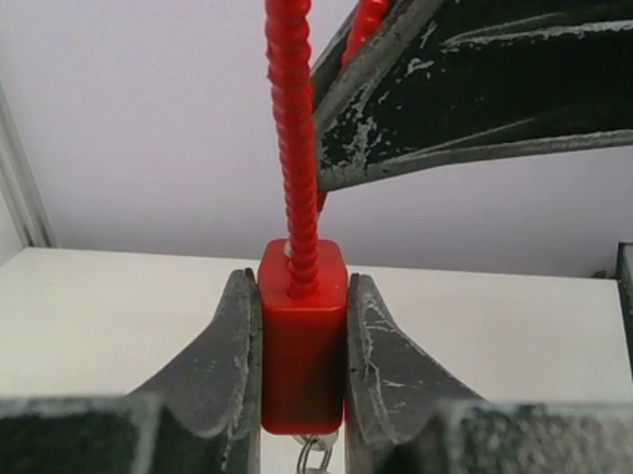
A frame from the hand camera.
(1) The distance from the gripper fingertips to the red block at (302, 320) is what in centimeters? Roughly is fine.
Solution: From the end effector fingertips to the red block at (302, 320) it is 3 cm.
